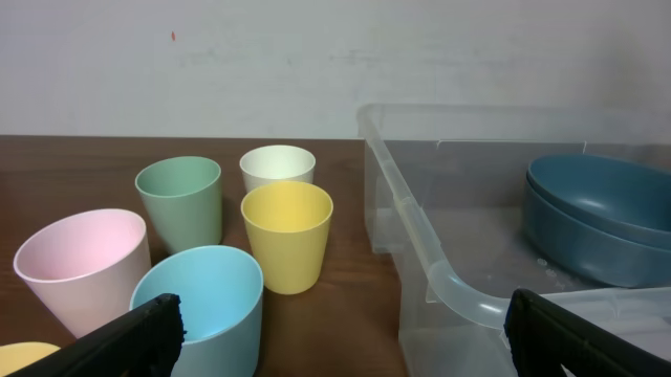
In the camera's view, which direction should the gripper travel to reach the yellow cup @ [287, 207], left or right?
Left.
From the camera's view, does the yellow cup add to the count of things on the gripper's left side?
Yes.
